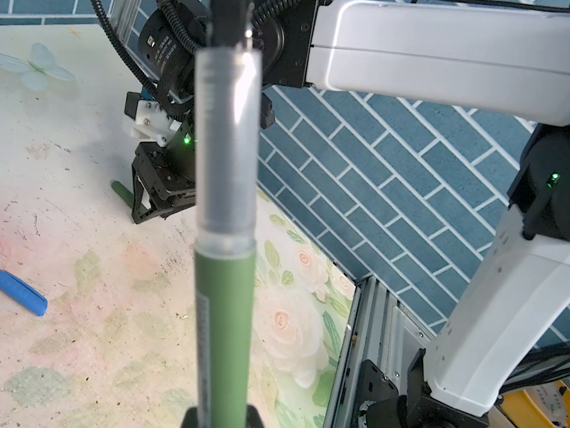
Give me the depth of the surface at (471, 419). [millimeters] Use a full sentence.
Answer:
From the lens, the surface at (471, 419) is about 357 mm away.
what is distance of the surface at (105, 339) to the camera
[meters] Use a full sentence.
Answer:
Measured from the camera, the surface at (105, 339) is 0.299 m away.
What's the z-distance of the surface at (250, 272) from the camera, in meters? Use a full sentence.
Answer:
Measured from the camera, the surface at (250, 272) is 0.060 m away.
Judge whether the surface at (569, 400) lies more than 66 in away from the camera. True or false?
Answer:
False
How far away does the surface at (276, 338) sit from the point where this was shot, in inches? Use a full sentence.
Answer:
The depth of the surface at (276, 338) is 18.1 in.
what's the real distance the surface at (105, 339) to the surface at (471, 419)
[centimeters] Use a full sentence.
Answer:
The surface at (471, 419) lies at a distance from the surface at (105, 339) of about 37.2 cm.
